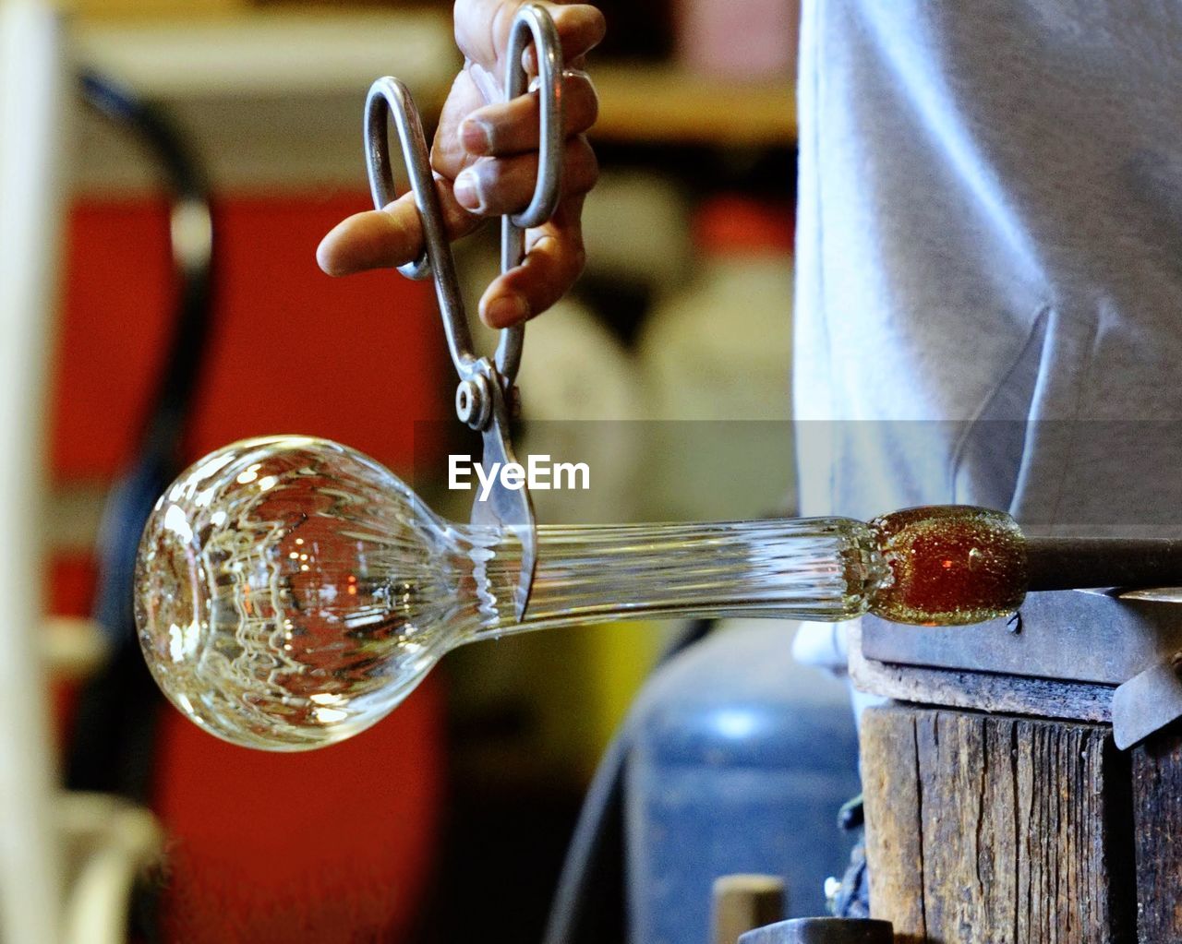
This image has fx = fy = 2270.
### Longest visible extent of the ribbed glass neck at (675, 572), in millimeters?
approx. 135 millimeters

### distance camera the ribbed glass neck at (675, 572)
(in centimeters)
approx. 73.3 centimeters

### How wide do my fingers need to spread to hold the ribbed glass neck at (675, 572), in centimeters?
approx. 2.9 centimeters

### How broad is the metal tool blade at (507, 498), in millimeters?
approx. 19 millimeters

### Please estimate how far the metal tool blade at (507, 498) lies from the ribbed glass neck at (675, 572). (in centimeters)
approx. 5.9 centimeters

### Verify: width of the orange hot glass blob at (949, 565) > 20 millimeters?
yes

